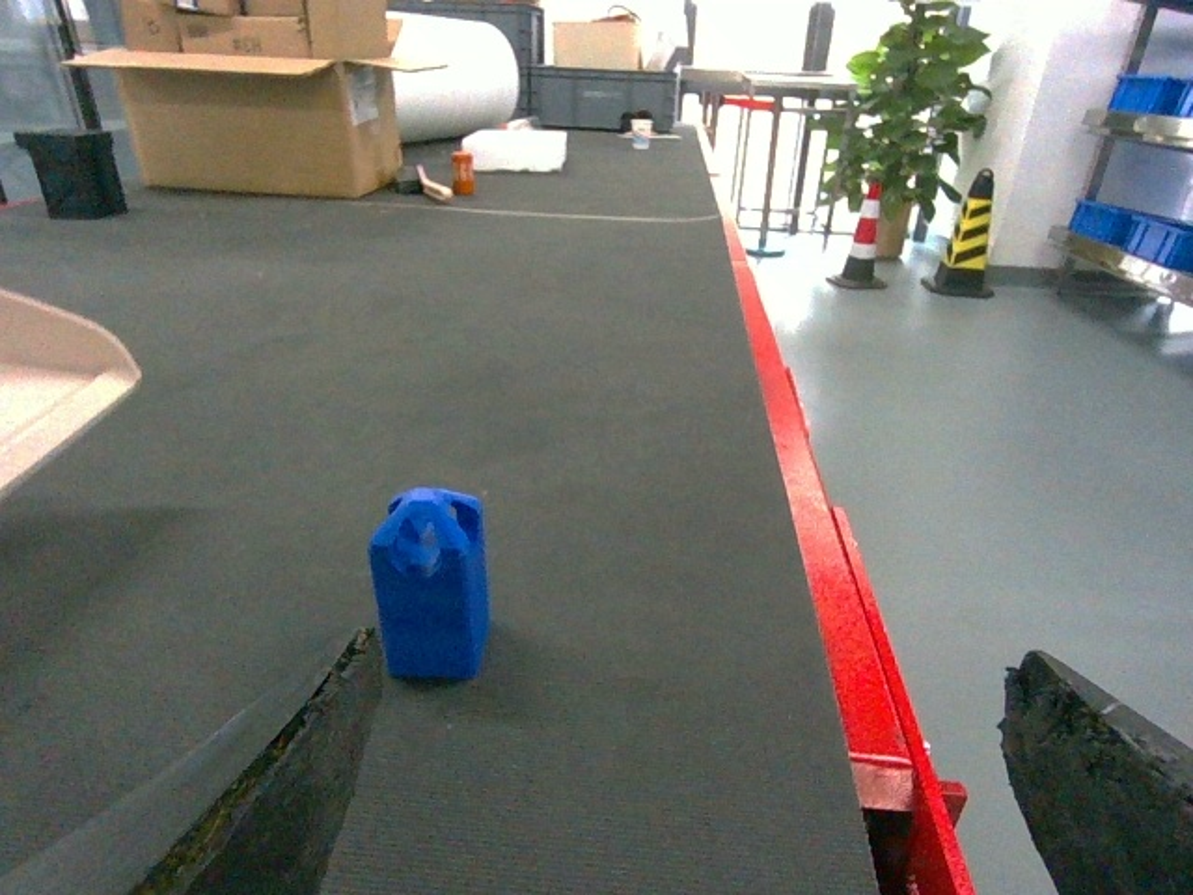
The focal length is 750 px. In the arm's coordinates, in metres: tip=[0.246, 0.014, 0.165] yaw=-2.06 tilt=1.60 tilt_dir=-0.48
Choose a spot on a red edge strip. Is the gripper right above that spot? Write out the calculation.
Red edge strip: pixel (877, 707)
Where the gripper would land: below the picture
Offset right in the picture ~ 0.129 m
Offset up in the picture ~ 0.194 m
Picture right, in the arm's axes = (cos(yaw), sin(yaw)) = (cos(-2.06), sin(-2.06)) = (-0.470, -0.883)
Picture up, in the arm's axes = (-sin(yaw), cos(yaw)) = (0.883, -0.470)
Move = offset right * picture right + offset up * picture up = 0.129 * (-0.470, -0.883) + 0.194 * (0.883, -0.470) = (0.111, -0.205) m
Target = tip + move = (0.246, 0.014) + (0.111, -0.205) = (0.357, -0.191) m
Length of the move = sqrt(0.111**2 + (-0.205)**2) = 0.233 m
Lined up (within 0.02 m)? 0.233 >= 0.02, so no
